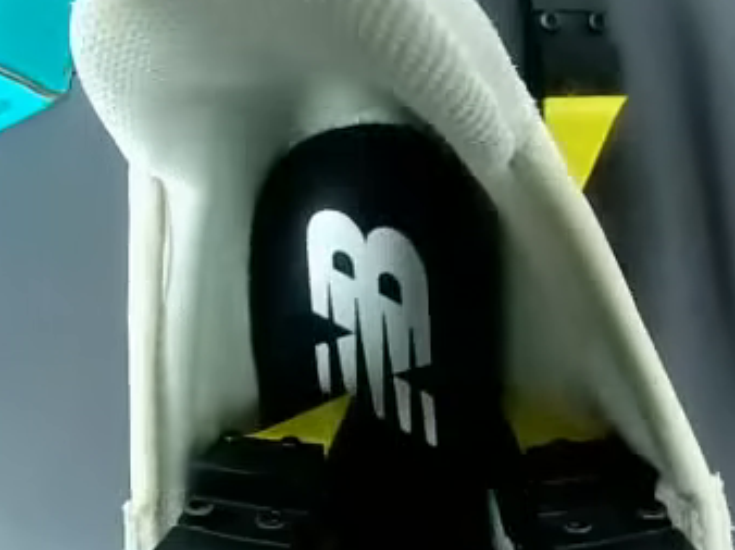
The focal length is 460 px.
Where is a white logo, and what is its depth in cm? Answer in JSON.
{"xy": [368, 281], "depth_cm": 10.7}
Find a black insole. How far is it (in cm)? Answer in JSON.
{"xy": [377, 238], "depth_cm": 10.6}
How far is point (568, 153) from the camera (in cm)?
10.4
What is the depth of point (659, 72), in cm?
14.2
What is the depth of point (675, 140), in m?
0.14
